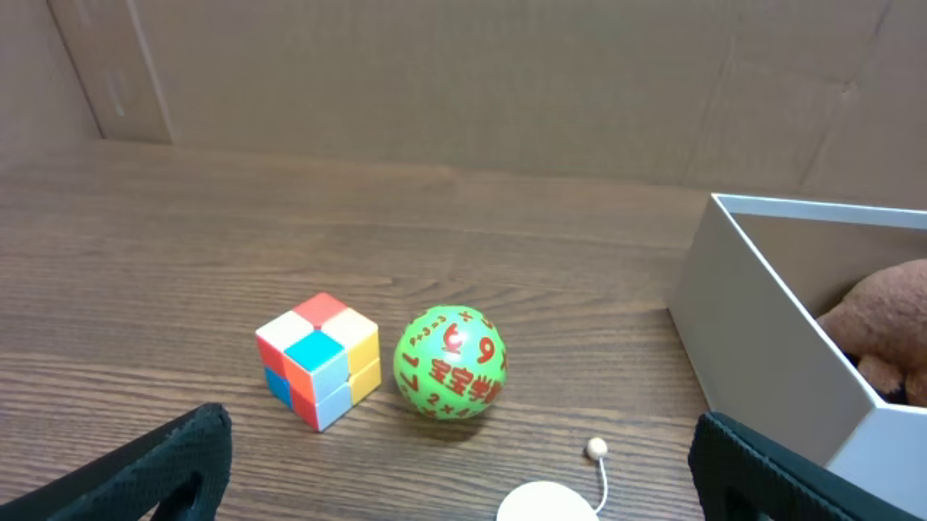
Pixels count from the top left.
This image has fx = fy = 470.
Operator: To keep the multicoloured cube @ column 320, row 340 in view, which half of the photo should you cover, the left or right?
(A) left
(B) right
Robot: B
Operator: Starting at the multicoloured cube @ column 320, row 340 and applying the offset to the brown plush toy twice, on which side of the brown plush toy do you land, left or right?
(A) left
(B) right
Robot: B
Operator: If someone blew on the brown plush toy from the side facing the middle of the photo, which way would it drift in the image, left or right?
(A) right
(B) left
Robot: A
